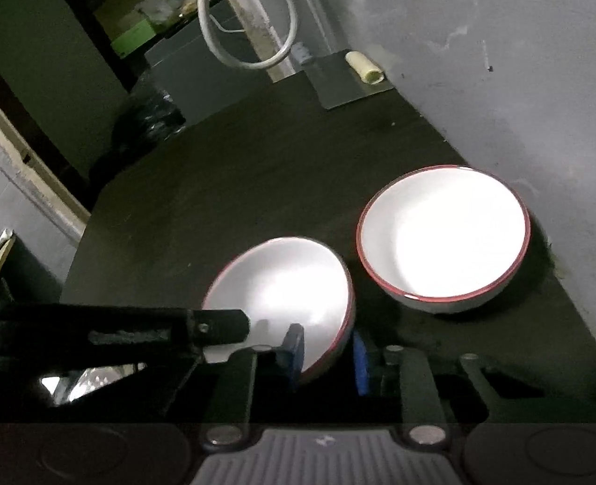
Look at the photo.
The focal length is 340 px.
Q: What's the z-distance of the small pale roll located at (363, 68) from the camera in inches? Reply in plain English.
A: About 14.1in from the camera.
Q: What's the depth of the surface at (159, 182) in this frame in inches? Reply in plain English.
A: 17.1in.
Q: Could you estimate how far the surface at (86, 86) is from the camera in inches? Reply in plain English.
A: It's about 61.4in away.
